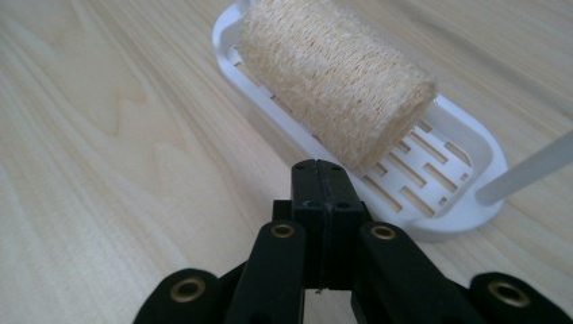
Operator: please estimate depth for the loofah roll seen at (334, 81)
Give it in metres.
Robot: The loofah roll seen at (334, 81) sits about 0.109 metres away.
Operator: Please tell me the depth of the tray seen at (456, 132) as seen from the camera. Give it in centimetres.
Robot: Its depth is about 14.2 centimetres.
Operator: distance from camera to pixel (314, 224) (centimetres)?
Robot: 7.5 centimetres or so.
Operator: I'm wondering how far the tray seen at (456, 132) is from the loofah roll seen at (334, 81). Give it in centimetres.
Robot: I get 7.4 centimetres.
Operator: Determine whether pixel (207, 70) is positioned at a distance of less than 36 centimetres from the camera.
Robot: yes
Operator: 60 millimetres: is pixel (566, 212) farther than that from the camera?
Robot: yes
